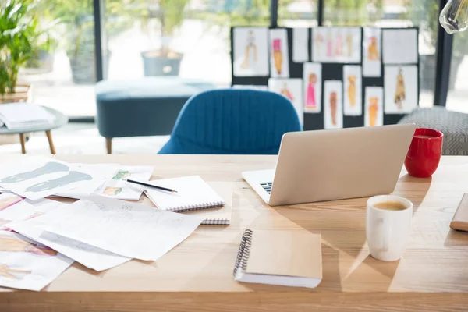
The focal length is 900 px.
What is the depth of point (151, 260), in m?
1.55
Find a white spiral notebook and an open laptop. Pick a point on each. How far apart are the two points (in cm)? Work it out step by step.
White spiral notebook: at (184, 194), depth ≈ 181.9 cm
Open laptop: at (334, 164), depth ≈ 175.0 cm
Gap in the image plane ≈ 30.1 cm
Depth gap = 181.9 - 175.0 = 6.9 cm
Straight-line distance = √(gap in the image plane² + depth gap²) = √(30.1² + 6.9²) = 30.9 cm
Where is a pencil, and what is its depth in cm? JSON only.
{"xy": [150, 185], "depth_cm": 185.2}
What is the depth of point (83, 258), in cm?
154.9
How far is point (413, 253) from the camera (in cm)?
159.2
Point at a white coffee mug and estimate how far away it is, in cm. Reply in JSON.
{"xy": [388, 228], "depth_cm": 155.4}
